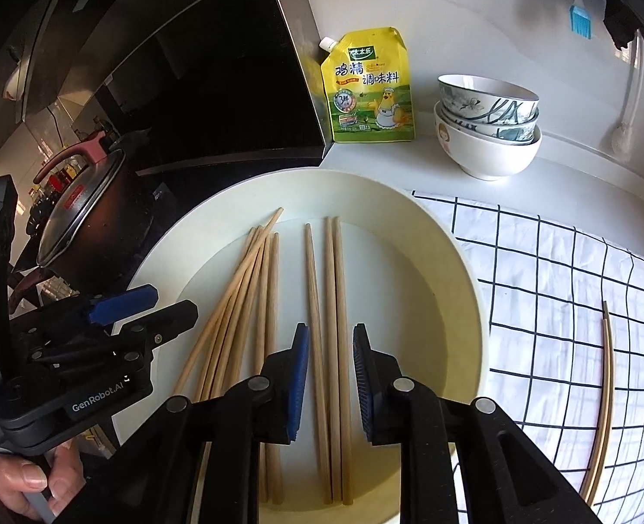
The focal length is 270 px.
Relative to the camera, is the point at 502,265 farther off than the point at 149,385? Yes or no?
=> Yes.
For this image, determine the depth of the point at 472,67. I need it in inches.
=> 9.5 inches.
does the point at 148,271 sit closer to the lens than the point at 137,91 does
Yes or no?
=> Yes.
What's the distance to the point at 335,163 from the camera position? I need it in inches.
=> 14.1 inches.
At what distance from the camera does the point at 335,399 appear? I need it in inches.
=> 6.5 inches.
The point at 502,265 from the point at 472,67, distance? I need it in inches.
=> 10.4 inches.
